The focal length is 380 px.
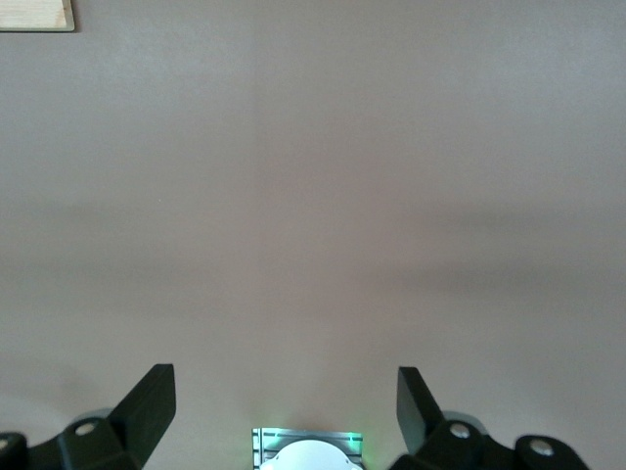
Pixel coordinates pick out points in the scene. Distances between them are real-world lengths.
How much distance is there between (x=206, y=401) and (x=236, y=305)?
199 mm

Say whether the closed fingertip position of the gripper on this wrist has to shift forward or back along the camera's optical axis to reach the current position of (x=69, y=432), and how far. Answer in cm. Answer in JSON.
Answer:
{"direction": "back", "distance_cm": 6.1}

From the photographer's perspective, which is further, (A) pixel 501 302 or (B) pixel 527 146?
(A) pixel 501 302

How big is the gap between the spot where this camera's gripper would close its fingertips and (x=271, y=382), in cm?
51.0

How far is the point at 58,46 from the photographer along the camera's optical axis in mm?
490

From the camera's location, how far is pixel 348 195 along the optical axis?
0.53m

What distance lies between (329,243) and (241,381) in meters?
0.29

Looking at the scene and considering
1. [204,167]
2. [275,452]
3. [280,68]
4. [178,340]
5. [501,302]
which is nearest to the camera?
[280,68]

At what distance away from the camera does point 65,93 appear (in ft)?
1.66

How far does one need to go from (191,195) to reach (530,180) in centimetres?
47.4

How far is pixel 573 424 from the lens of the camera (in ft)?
2.08

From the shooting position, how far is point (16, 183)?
0.55 m

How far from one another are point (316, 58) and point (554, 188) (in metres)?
0.37

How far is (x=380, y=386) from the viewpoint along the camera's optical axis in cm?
62.8

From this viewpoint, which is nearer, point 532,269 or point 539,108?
point 539,108

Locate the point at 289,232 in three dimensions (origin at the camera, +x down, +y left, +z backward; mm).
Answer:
(-6, 38, -553)

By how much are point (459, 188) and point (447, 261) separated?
0.11 m

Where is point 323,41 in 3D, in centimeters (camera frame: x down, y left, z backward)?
(-24.5, -1.0, -47.4)

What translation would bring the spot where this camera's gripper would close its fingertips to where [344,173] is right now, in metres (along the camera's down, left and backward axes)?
(-0.146, -0.051, -0.360)

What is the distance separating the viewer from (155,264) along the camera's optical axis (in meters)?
0.58

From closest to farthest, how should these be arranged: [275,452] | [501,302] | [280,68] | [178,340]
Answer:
[280,68], [501,302], [178,340], [275,452]

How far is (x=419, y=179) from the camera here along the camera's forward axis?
0.52 metres

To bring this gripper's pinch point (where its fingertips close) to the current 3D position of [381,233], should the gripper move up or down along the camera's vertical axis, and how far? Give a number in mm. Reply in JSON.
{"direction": "up", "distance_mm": 64}

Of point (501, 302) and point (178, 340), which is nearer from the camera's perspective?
point (501, 302)

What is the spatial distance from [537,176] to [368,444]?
1.702ft

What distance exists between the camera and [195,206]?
0.55m

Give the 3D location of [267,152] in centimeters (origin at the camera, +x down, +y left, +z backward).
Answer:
(-11.5, 6.6, -51.9)
